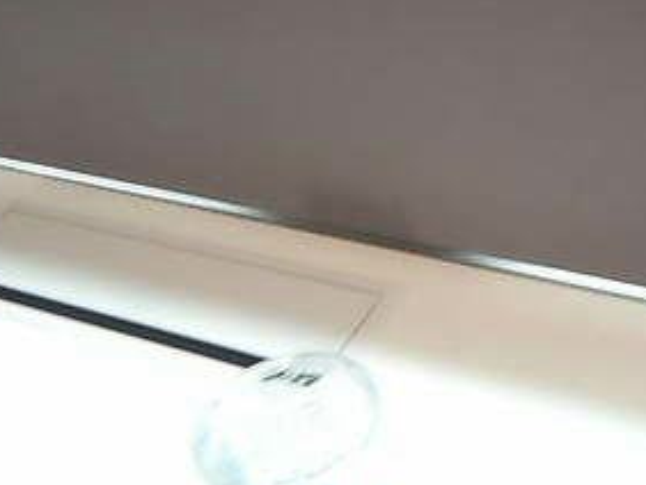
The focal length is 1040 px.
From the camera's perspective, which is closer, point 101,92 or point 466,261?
point 466,261

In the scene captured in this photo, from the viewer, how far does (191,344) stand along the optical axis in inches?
29.83

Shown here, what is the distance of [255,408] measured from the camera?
0.542 meters

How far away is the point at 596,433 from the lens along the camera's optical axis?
612 millimetres

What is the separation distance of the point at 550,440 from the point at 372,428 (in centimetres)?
15.2

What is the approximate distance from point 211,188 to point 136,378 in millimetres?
175

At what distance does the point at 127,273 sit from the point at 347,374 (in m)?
0.342

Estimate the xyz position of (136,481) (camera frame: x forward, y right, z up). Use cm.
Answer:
(67.1, -11.1, -14.3)

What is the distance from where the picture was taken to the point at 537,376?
65.9cm

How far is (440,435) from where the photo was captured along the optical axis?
2.098 ft

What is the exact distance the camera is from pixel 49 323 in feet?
2.664

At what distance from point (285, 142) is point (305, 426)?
0.291 m

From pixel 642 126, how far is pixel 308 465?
0.876 feet

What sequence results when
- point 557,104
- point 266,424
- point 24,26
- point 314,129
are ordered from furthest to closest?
point 24,26, point 314,129, point 557,104, point 266,424

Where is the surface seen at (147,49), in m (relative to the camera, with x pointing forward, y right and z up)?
(0.776, -0.128, 0.142)

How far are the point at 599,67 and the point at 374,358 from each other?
25.1 cm

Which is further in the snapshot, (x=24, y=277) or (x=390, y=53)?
(x=24, y=277)

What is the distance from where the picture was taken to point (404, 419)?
656mm

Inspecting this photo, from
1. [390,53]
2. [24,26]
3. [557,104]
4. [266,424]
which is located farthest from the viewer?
[24,26]

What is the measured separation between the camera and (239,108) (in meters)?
0.766

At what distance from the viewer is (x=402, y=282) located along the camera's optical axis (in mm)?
758

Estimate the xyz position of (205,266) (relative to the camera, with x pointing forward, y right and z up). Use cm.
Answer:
(82.4, -8.9, -1.8)

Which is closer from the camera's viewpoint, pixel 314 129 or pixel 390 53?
pixel 390 53
